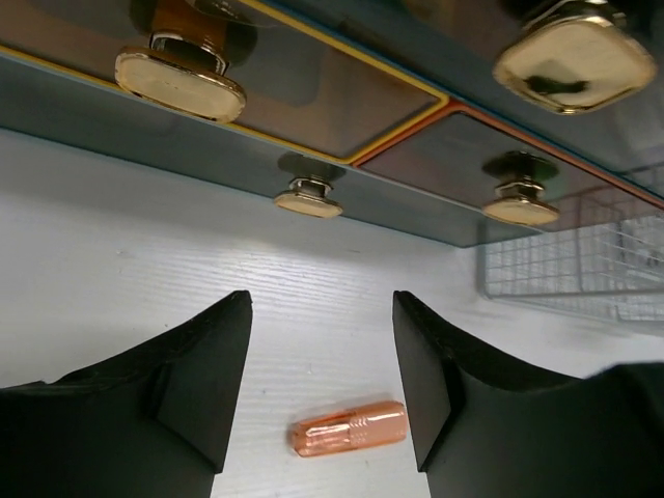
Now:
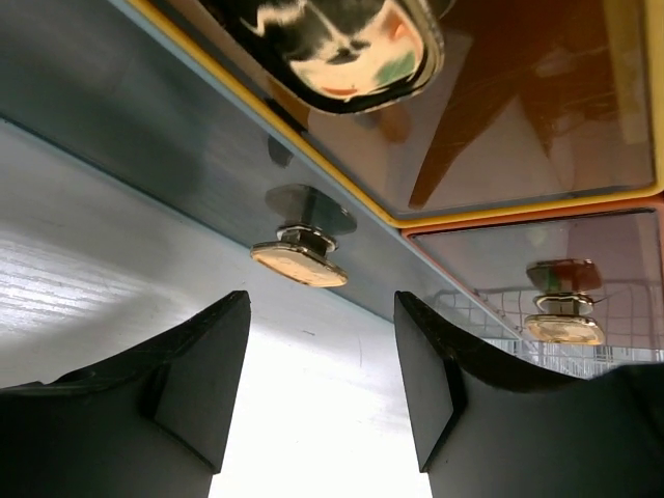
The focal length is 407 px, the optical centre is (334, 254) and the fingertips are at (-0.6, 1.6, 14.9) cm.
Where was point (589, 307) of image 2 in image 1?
[542, 192]
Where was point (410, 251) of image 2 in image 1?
[369, 176]
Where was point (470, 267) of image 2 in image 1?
[419, 175]
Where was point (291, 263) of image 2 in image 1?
[302, 204]
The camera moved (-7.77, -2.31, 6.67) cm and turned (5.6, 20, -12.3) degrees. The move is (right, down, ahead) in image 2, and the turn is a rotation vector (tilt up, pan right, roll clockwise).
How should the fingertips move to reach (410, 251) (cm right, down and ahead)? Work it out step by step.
Match in image 1: (369, 176)
Lens distortion: small
With the camera's turn undone = (369, 176) rotated by (-5.6, -20, 12.3) degrees = (238, 209)
Shift in x = 238 − 410 = -172 px
Pixels from centre = 238 − 334 = -96 px
Depth = (focal length × move right − pixels from centre × move ahead) ÷ shift = (407 × (-7.77) − (-96) × 6.67) ÷ (-172) = (-3162.39 − (-640.32)) ÷ (-172) = -2522.07 ÷ (-172) = 14.7 cm
Right of the camera = (x − centre x) × depth ÷ focal length = (410 − 334) × 14.7 ÷ 407 = 2.7 cm
Down from the camera = (y − centre y) × depth ÷ focal length = (251 − 254) × 14.7 ÷ 407 = -0.1 cm
Offset = (right, down, depth) − fingertips = (2.7, -0.1, 14.7) − (-0.6, 1.6, 14.9) = (3.3, -1.7, -0.2) cm
Would closing now pinch that exact spot? maybe
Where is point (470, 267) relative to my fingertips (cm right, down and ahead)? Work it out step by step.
Match in image 1: (419, 175)
Lens distortion: small
With the camera's turn undone = (419, 175) rotated by (-5.6, -20, 12.3) degrees = (286, 221)
Shift in x = 286 − 470 = -184 px
Pixels from centre = 286 − 334 = -48 px
Depth = (focal length × move right − pixels from centre × move ahead) ÷ shift = (407 × (-7.77) − (-48) × 6.67) ÷ (-184) = (-3162.39 − (-320.16)) ÷ (-184) = -2842.23 ÷ (-184) = 15.4 cm
Right of the camera = (x − centre x) × depth ÷ focal length = (470 − 334) × 15.4 ÷ 407 = 5.1 cm
Down from the camera = (y − centre y) × depth ÷ focal length = (267 − 254) × 15.4 ÷ 407 = 0.5 cm
Offset = (right, down, depth) − fingertips = (5.1, 0.5, 15.4) − (-0.6, 1.6, 14.9) = (5.7, -1.1, 0.5) cm
Would closing now pinch that exact spot? no
